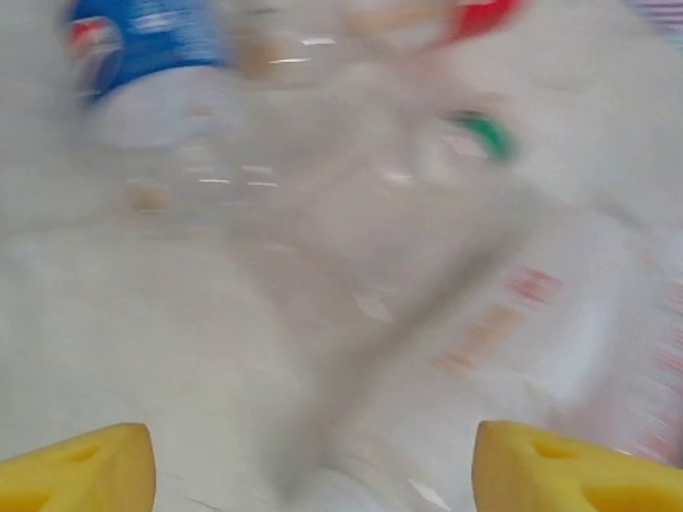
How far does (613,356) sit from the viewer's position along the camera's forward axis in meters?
0.299

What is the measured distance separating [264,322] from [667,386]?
0.634 feet

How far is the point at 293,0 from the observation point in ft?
0.828

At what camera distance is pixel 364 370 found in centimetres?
26.7

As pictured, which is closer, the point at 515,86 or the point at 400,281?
the point at 400,281

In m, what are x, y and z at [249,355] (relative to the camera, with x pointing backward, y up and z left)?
(-0.241, -0.040, 0.038)

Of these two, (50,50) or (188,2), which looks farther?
(50,50)

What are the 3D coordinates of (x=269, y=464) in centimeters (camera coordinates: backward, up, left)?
(-23.4, -8.2, 2.9)

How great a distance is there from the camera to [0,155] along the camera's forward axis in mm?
210

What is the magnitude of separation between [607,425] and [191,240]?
0.209 meters

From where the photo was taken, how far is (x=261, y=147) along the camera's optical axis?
0.269 m

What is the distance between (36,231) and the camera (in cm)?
21.0

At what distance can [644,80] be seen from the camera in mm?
469

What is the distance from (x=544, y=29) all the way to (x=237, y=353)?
0.325 meters

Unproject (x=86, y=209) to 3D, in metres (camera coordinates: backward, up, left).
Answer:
(-0.221, 0.018, 0.098)

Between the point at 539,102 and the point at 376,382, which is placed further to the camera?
the point at 539,102

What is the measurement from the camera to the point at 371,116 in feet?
1.014

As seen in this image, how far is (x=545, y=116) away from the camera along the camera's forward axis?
1.274ft

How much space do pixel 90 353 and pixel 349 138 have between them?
0.160 m

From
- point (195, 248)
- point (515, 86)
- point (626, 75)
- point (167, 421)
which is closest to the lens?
point (167, 421)

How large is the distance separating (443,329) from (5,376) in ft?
0.527

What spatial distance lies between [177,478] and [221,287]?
0.074m

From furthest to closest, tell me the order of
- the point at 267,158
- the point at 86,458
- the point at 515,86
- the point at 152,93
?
the point at 515,86 > the point at 267,158 > the point at 152,93 > the point at 86,458
